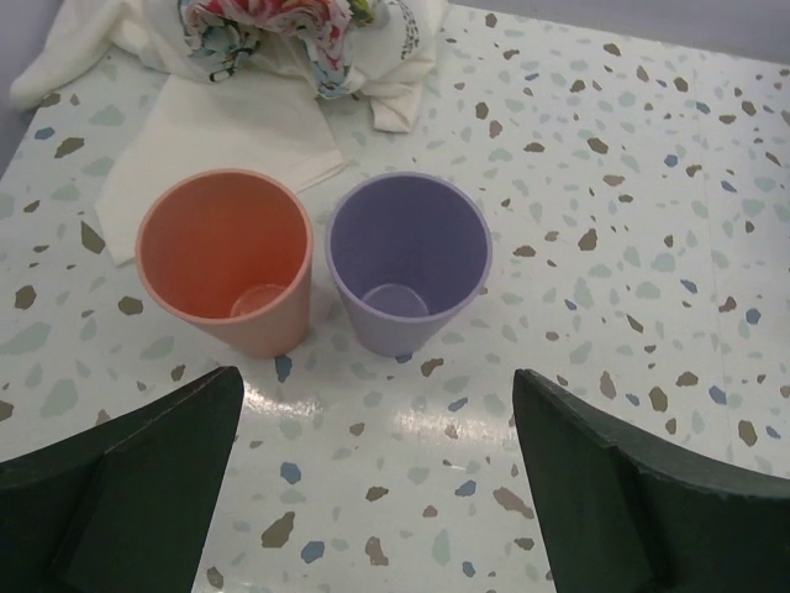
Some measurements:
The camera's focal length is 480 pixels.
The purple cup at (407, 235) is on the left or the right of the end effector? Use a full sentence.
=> The purple cup at (407, 235) lies to the gripper's right.
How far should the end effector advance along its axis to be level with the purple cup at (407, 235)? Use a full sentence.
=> Looking down the gripper's axis, the fingertips are behind the purple cup at (407, 235) by 15.5 cm.
